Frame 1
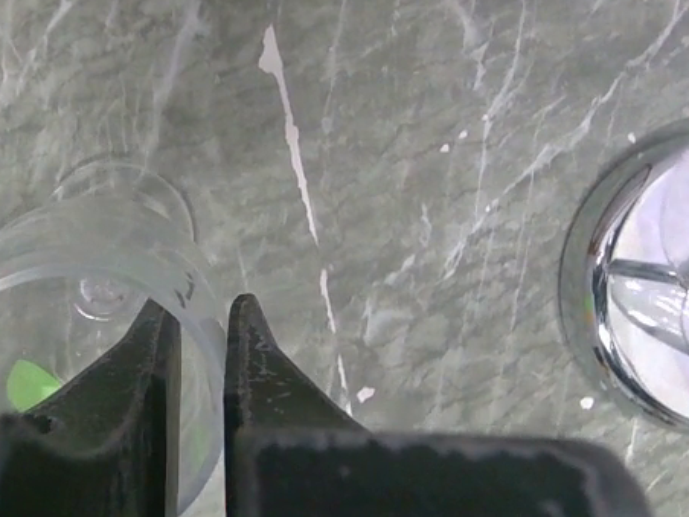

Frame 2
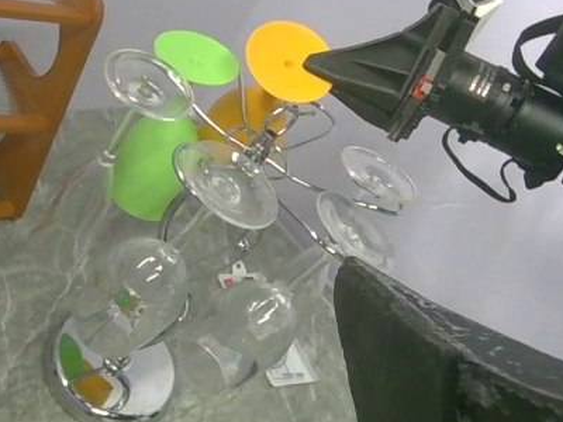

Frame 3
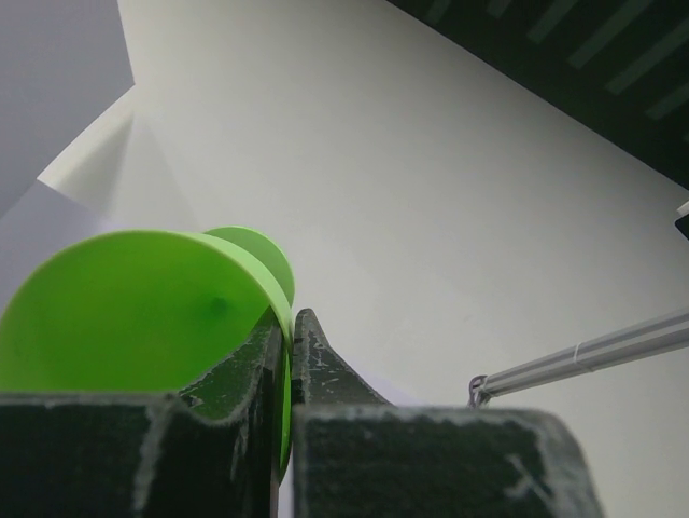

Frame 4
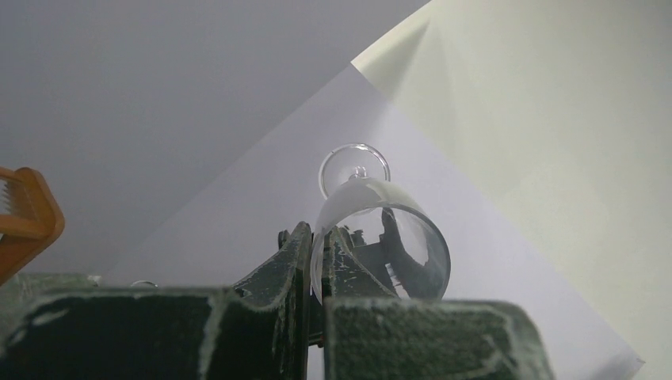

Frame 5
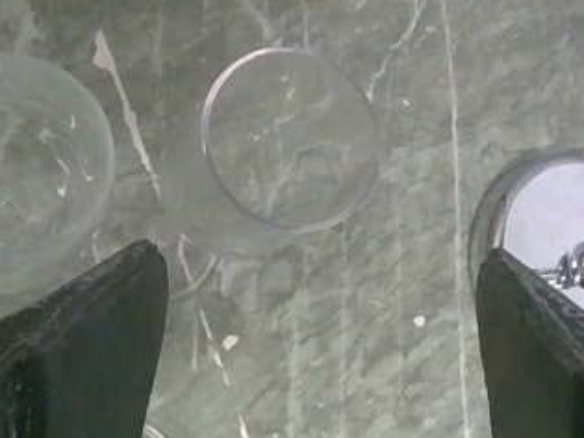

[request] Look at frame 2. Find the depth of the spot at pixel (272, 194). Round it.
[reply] Relative to the camera, the spot at pixel (272, 194) sits at a depth of 40 cm.
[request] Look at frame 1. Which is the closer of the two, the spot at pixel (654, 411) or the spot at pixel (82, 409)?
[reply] Looking at the spot at pixel (654, 411) and the spot at pixel (82, 409), the camera sits closer to the spot at pixel (82, 409).
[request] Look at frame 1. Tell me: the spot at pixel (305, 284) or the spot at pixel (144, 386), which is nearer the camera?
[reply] Comparing the spot at pixel (305, 284) and the spot at pixel (144, 386), the smaller distance from the camera belongs to the spot at pixel (144, 386).
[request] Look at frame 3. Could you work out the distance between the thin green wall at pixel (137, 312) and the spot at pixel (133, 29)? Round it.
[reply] Measured in 3D, the distance from the thin green wall at pixel (137, 312) to the spot at pixel (133, 29) is 132 cm.
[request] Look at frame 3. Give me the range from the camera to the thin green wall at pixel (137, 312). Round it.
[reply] The depth of the thin green wall at pixel (137, 312) is 16 cm.
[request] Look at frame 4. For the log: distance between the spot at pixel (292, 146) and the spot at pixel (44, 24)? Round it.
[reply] The distance separating the spot at pixel (292, 146) and the spot at pixel (44, 24) is roughly 55 cm.
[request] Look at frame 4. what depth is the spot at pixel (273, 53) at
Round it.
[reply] The distance between the camera and the spot at pixel (273, 53) comes out to 71 cm.
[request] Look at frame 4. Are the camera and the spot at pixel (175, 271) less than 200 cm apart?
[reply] Yes.
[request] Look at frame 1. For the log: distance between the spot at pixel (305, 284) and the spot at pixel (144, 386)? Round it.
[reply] The spot at pixel (144, 386) lies at a distance from the spot at pixel (305, 284) of about 22 cm.
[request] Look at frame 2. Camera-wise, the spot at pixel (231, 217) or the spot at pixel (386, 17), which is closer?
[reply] When the spot at pixel (231, 217) and the spot at pixel (386, 17) are compared by distance to the camera, the closer is the spot at pixel (231, 217).
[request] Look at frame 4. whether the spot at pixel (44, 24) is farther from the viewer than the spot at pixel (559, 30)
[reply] No.
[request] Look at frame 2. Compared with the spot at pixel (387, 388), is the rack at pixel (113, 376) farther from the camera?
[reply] Yes.
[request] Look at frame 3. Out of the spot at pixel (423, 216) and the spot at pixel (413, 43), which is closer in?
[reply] Checking the spot at pixel (423, 216) against the spot at pixel (413, 43), the one with less depth is the spot at pixel (423, 216).
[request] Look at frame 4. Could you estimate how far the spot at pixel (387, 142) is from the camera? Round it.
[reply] Relative to the camera, the spot at pixel (387, 142) sits at a depth of 89 cm.
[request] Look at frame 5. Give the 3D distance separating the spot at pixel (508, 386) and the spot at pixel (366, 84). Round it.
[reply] The distance of the spot at pixel (508, 386) from the spot at pixel (366, 84) is about 37 cm.
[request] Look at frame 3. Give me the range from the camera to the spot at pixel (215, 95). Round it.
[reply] The image puts the spot at pixel (215, 95) at a depth of 121 cm.
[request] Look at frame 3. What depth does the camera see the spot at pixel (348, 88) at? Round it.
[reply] The spot at pixel (348, 88) sits 138 cm from the camera.
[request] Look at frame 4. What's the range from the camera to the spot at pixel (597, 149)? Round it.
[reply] The range from the camera to the spot at pixel (597, 149) is 90 cm.
